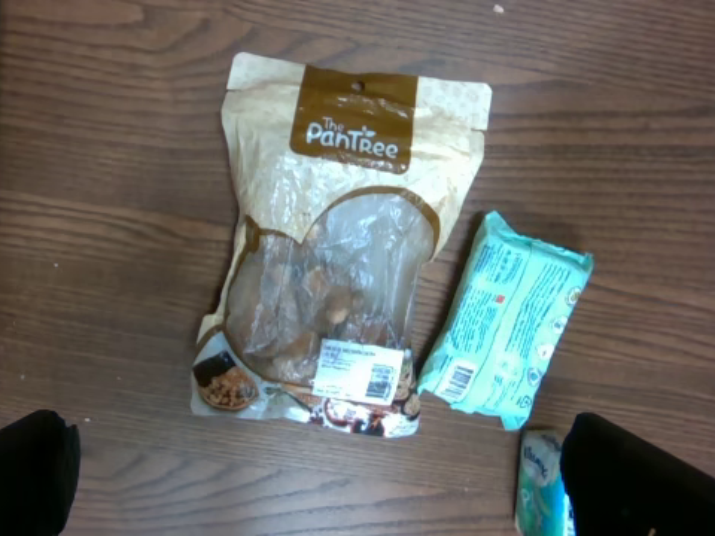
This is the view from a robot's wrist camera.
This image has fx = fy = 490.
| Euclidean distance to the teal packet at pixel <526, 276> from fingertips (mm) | 241 |
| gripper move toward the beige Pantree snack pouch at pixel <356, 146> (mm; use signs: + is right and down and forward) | (+30, -13, +212) |
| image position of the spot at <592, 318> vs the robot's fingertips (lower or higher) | higher |
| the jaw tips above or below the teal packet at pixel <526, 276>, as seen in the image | below |
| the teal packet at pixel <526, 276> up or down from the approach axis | down |
